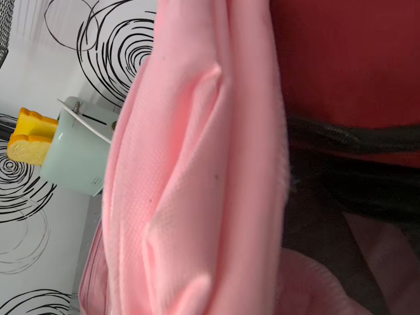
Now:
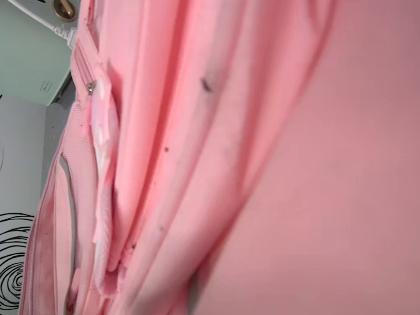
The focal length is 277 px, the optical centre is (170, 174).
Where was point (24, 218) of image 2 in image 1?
[57, 295]
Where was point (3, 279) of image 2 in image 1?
out of view
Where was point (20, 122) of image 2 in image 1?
[67, 209]
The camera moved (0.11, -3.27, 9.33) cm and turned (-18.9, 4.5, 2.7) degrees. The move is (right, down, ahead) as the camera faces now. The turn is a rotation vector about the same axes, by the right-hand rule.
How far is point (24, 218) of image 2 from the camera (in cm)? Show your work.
In image 1: (57, 295)
Lens distortion: small, but non-square pixels can throw off triangulation
Estimated depth ≈ 61.0 cm
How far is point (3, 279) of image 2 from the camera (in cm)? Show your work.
In image 1: out of view, so can't triangulate
Estimated depth ≈ 56.6 cm
